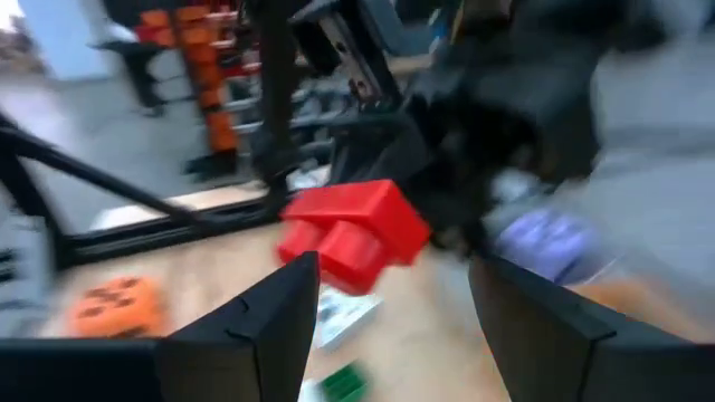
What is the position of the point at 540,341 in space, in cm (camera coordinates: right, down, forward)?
(3.6, 2.8, 7.1)

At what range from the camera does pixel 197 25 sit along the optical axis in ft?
6.679

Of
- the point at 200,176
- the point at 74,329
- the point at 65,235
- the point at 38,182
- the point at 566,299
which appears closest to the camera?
the point at 566,299

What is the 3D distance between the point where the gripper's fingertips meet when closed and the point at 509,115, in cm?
9.5

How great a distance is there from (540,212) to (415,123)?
0.401 metres

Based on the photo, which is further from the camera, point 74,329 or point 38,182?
point 38,182

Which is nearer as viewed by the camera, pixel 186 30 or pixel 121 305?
pixel 121 305

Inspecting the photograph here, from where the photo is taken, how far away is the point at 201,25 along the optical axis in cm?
202.3

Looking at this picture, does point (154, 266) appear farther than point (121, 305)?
Yes

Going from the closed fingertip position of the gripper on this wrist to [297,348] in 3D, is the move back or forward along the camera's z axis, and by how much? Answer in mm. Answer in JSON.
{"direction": "back", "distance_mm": 26}

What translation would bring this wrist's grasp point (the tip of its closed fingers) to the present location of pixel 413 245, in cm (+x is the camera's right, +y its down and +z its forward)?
(1.2, -0.1, 3.9)

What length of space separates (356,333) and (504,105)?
35.8cm

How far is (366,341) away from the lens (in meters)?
0.435

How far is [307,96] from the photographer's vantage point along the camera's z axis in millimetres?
2145

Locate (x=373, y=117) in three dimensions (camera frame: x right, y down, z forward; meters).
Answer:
(0.007, -0.041, 0.172)

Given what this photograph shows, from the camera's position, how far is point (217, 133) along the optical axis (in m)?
2.495

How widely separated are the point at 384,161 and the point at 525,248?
337mm

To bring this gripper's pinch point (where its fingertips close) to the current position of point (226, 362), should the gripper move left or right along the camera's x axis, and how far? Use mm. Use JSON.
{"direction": "left", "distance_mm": 29}

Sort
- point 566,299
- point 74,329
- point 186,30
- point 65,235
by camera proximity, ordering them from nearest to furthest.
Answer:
point 566,299
point 74,329
point 65,235
point 186,30

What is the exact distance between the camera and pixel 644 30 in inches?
6.43

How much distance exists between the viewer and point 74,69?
4263 millimetres

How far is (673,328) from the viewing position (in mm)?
362

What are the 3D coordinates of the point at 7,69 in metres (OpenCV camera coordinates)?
(-4.199, -1.587, 4.266)

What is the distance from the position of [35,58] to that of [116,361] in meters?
5.892

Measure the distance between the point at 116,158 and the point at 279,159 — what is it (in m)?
3.013

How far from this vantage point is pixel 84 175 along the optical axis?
52.9 cm

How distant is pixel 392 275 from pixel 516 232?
0.593ft
